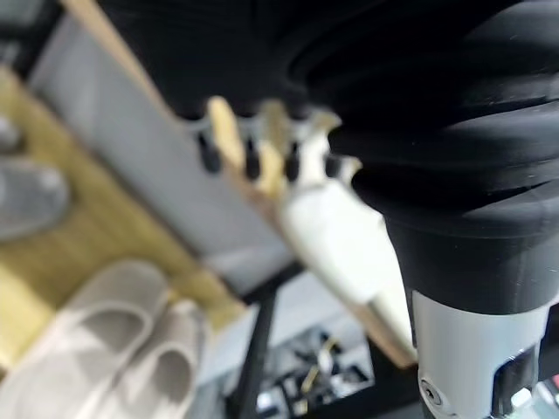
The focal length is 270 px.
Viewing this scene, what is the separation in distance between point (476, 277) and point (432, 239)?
0.015 metres

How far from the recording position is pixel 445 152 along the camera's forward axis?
0.182 feet

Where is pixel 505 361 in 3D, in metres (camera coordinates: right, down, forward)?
(0.068, 0.042, 0.085)

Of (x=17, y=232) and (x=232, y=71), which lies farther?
(x=17, y=232)

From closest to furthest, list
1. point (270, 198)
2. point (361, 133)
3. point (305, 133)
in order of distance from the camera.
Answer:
1. point (361, 133)
2. point (305, 133)
3. point (270, 198)

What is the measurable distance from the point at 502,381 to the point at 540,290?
36mm

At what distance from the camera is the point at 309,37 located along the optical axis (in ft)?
0.201

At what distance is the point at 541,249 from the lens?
0.213 feet

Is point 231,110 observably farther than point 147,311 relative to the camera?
No

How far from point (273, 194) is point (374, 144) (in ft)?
0.541

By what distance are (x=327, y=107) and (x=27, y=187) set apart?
0.414m

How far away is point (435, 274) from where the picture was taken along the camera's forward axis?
0.079m

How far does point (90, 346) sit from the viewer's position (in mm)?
283

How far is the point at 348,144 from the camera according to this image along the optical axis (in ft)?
0.233

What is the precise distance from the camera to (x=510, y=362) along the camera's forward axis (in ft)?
0.278

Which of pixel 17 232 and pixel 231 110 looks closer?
pixel 231 110

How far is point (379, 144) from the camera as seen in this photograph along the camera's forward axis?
64mm

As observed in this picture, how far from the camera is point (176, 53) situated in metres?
0.075

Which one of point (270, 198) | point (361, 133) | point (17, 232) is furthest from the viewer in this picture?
point (17, 232)

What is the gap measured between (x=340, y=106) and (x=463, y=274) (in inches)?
2.17

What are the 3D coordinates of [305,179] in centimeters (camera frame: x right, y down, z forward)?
(1.5, -3.6, 21.3)

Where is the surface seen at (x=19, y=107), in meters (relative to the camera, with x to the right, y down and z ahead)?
(-0.386, -0.171, 0.393)

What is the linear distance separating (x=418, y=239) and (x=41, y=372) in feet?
1.098
